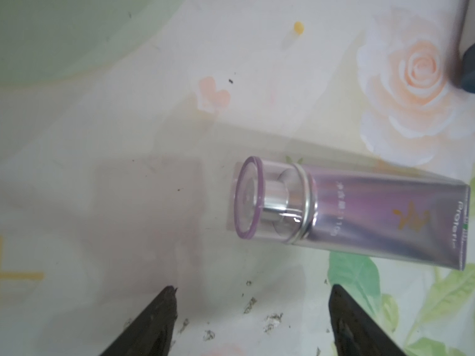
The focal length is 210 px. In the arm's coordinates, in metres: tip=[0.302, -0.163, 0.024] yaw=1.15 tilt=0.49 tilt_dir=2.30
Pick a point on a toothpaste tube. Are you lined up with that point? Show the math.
Toothpaste tube: pixel (366, 210)
Spot straight below the gripper: (252, 285)
Offset right in the image ≈ 0.050 m
Offset up in the image ≈ 0.038 m
Image right, in the arm's axes = (cos(yaw), sin(yaw)) = (cos(1.15), sin(1.15)) = (0.408, 0.913)
Image up, in the arm's axes = (-sin(yaw), cos(yaw)) = (-0.913, 0.408)
Move = offset right × image right + offset up × image up = 0.050 × (0.408, 0.913) + 0.038 × (-0.913, 0.408) = (-0.014, 0.061) m
New position = tip + move = (0.302, -0.163) + (-0.014, 0.061) = (0.288, -0.102) m
Distance to move = √((-0.014)² + 0.061²) = 0.063 m
Lined up (within 0.02 m)? 0.063 ≥ 0.02, so no
